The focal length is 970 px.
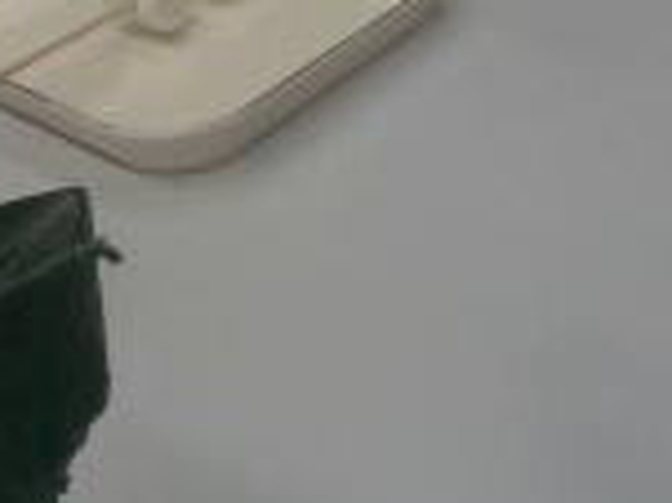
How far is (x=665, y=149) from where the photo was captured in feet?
0.91

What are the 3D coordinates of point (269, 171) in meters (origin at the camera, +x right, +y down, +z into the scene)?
(-0.018, -0.023, 0.283)

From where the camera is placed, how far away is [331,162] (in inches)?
11.20

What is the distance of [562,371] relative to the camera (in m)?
0.22

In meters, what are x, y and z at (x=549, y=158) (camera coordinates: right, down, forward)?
(0.063, -0.028, 0.279)

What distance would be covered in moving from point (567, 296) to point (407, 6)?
129 millimetres

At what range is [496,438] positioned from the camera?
207 millimetres

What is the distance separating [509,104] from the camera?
30.2cm

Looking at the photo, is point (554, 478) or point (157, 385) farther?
point (157, 385)

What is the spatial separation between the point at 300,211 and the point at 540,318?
74 mm

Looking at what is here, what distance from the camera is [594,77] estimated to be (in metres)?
0.31

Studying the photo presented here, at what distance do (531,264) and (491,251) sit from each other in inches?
0.45

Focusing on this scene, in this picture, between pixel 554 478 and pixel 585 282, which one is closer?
pixel 554 478

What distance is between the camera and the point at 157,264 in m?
0.26

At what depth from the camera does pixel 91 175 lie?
28.5 centimetres

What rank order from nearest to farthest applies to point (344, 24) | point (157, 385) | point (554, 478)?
point (554, 478) → point (157, 385) → point (344, 24)

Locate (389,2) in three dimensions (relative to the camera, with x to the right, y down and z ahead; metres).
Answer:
(0.020, -0.092, 0.352)

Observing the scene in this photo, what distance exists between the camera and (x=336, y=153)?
287mm

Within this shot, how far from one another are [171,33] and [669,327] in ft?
0.66

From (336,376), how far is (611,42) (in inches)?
6.85

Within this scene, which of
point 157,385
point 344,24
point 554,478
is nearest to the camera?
point 554,478
